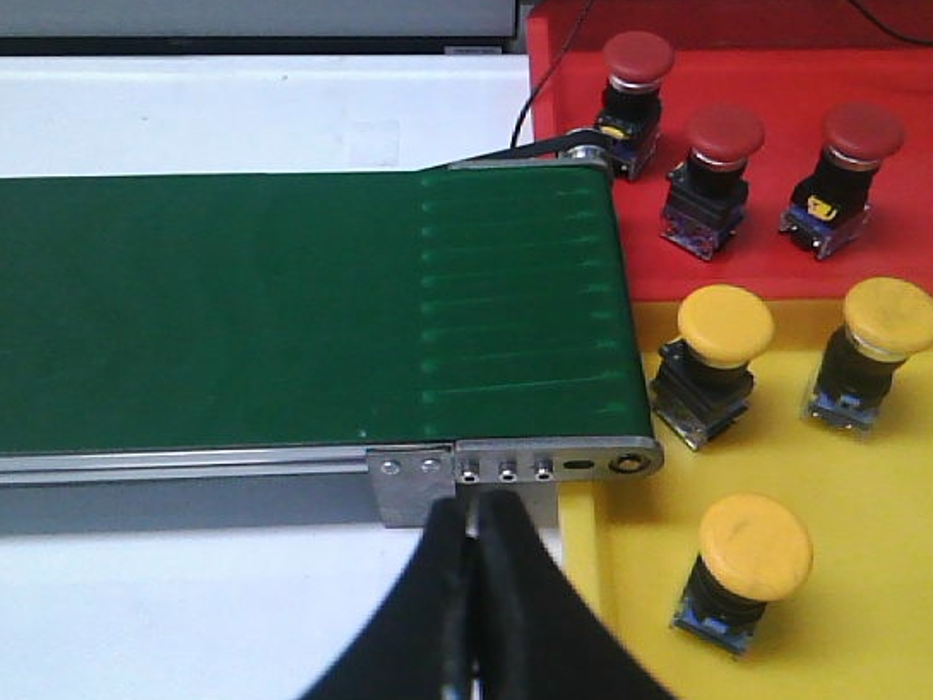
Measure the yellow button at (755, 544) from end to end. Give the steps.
Real size ≈ 3.5 cm
Opposite edges: (733, 590), (776, 503)
Size in the image = √((776 - 733)² + (590 - 503)²) = 97 px
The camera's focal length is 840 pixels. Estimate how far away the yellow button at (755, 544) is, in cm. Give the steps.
Depth = focal length · real size / size in the image = 840 · 3.5 / 97 = 30.3 cm
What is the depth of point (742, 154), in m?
0.40
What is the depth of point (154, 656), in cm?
34.3
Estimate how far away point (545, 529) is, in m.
0.37
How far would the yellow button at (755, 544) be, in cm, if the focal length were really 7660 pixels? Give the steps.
Depth = focal length · real size / size in the image = 7660 · 3.5 / 97 = 276.4 cm
